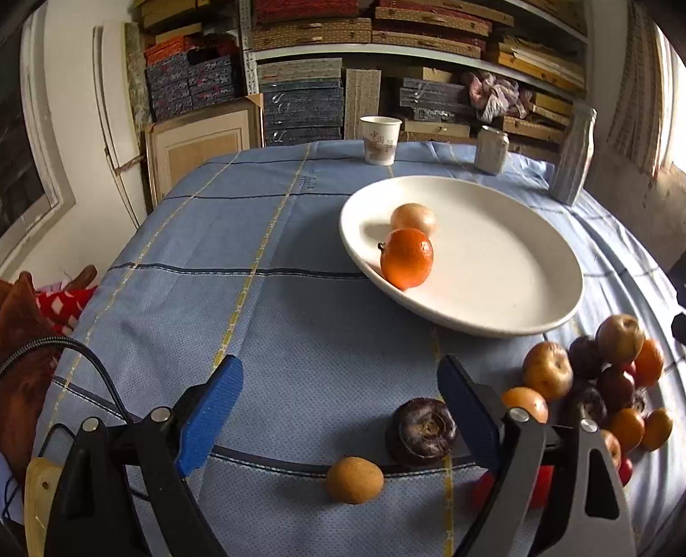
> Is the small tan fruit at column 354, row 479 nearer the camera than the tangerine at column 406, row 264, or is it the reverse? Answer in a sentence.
Checking the small tan fruit at column 354, row 479 against the tangerine at column 406, row 264, the one with less depth is the small tan fruit.
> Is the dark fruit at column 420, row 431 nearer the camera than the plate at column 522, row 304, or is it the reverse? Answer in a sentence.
Checking the dark fruit at column 420, row 431 against the plate at column 522, row 304, the one with less depth is the dark fruit.
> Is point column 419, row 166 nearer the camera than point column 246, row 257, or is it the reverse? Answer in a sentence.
Checking point column 419, row 166 against point column 246, row 257, the one with less depth is point column 246, row 257.
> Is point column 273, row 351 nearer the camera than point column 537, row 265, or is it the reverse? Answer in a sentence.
Checking point column 273, row 351 against point column 537, row 265, the one with less depth is point column 273, row 351.
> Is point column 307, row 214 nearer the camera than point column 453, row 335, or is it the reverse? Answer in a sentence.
Checking point column 307, row 214 against point column 453, row 335, the one with less depth is point column 453, row 335.
